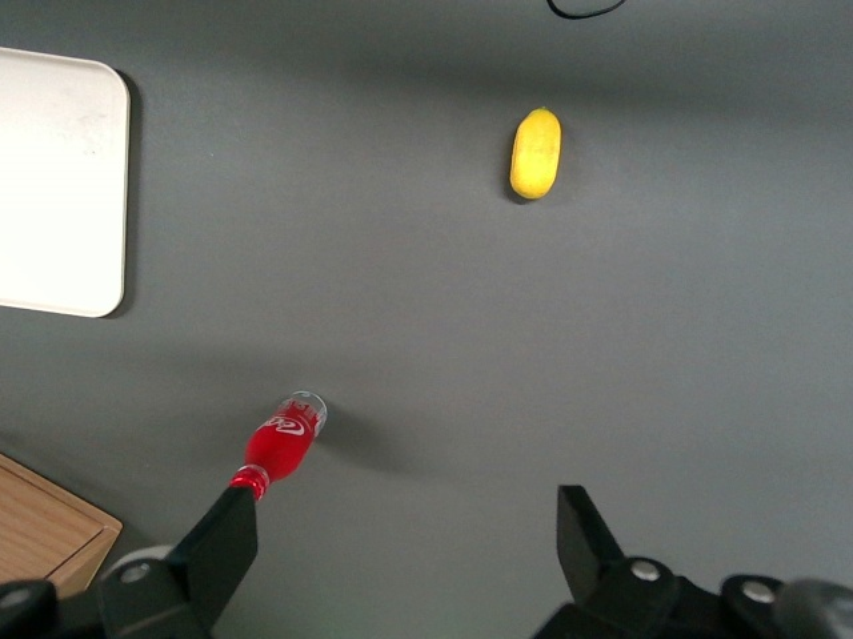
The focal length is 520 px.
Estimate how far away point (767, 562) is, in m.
0.637
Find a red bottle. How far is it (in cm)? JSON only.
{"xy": [277, 447], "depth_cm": 46.2}
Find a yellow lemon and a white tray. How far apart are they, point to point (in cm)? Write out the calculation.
Yellow lemon: at (536, 152), depth ≈ 49.8 cm
White tray: at (53, 172), depth ≈ 54.6 cm
Gap in the image plane ≈ 50.7 cm
Depth gap = 54.6 − 49.8 = 4.8 cm
Straight-line distance = √(gap in the image plane² + depth gap²) = √(50.7² + 4.8²) = 50.9 cm
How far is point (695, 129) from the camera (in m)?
0.546
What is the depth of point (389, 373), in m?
0.590
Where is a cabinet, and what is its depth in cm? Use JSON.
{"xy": [40, 526], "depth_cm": 55.1}
